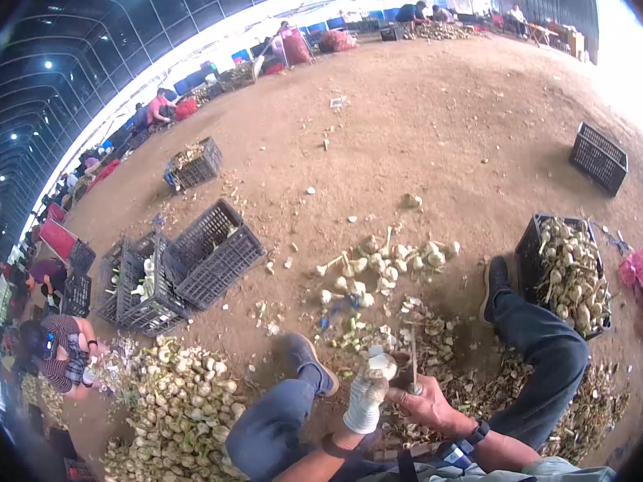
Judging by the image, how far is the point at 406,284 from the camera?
2.909 ft

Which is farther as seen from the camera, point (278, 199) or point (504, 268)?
point (278, 199)

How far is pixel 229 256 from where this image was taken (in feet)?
3.40

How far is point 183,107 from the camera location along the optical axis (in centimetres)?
365.9

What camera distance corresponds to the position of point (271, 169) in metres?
1.59

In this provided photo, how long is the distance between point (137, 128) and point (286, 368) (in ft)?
22.79

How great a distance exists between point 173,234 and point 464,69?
3188mm

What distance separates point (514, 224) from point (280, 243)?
1138 mm

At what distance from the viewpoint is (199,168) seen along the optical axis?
1671 mm

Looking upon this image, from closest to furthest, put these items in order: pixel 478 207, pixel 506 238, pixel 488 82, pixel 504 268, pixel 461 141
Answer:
pixel 504 268
pixel 506 238
pixel 478 207
pixel 461 141
pixel 488 82

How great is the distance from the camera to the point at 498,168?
1.08 metres

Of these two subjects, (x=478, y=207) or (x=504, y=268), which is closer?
(x=504, y=268)

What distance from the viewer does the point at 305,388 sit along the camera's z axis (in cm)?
57.5

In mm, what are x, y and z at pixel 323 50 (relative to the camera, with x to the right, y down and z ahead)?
(27, -3500, 3535)

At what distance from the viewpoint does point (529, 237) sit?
26.24 inches

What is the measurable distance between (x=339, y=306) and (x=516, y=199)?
1.02 metres

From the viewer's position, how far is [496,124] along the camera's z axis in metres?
1.28

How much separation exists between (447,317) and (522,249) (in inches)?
16.20

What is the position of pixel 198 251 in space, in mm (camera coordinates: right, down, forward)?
(-661, 61, 1205)

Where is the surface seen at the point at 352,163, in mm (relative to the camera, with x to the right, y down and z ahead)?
(182, -455, 1399)

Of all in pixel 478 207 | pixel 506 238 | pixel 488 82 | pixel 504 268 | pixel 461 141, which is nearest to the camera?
pixel 504 268

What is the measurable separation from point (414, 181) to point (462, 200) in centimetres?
27.5
